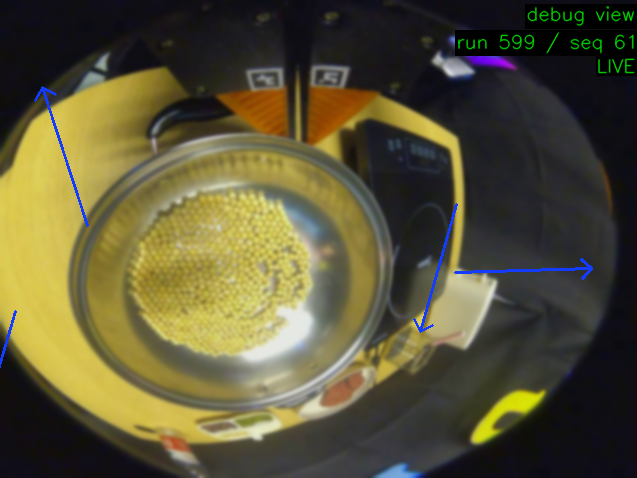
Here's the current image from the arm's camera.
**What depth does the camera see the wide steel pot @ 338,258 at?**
8.1 inches.

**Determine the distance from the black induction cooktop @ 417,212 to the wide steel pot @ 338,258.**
6.0 inches.

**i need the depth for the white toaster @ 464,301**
16.2 inches.

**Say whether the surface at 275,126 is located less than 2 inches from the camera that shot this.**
No.

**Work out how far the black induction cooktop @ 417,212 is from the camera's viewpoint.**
10.8 inches.

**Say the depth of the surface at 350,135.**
9.1 inches.

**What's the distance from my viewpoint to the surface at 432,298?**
14.9 inches.

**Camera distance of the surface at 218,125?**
5.6 inches.

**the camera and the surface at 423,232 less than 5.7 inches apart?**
No.

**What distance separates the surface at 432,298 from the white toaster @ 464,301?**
5.2 inches.

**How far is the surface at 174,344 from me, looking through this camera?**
5.4 inches.

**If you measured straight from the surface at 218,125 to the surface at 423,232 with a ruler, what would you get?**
11.9 inches.

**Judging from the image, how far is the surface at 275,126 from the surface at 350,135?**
6.2 inches.

